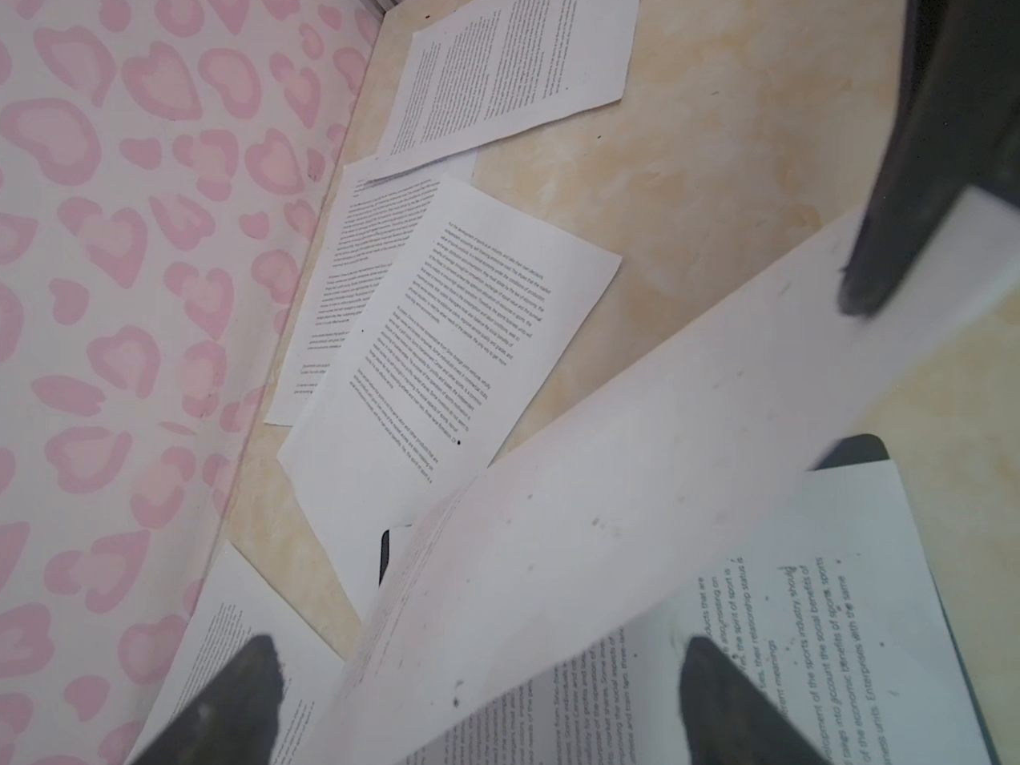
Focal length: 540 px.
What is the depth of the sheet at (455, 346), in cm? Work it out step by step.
Actual size ≈ 29.6 cm
Endpoints: (329, 556), (534, 217)
Size in pixels = √((534 − 329)² + (556 − 217)²) = 396 px
Depth = focal length × actual size ÷ size in pixels = 540 × 29.6 ÷ 396 = 40.4 cm
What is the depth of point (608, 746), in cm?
25.7
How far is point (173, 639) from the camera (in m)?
0.529
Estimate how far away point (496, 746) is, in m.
0.288
